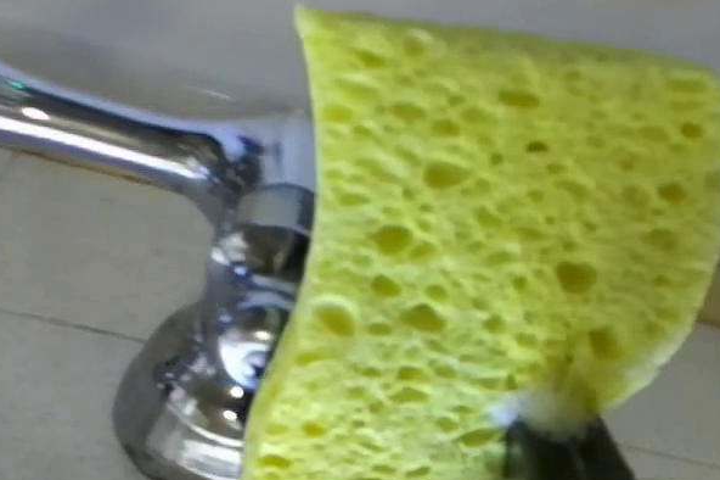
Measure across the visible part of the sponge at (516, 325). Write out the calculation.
Real span ≈ 6.2 cm
Endpoints: (298, 299), (680, 345)
Span in the image = √((680 − 298)² + (345 − 299)²) = 385 px
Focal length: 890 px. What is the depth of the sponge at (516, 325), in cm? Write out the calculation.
Distance from the camera = focal length × real span ÷ span in the image = 890 × 6.2 ÷ 385 = 14.3 cm
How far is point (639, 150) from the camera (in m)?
0.14
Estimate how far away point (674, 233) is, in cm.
13.8
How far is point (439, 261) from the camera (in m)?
0.14
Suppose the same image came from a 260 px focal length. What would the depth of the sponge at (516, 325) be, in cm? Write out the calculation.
Distance from the camera = focal length × real span ÷ span in the image = 260 × 6.2 ÷ 385 = 4.2 cm
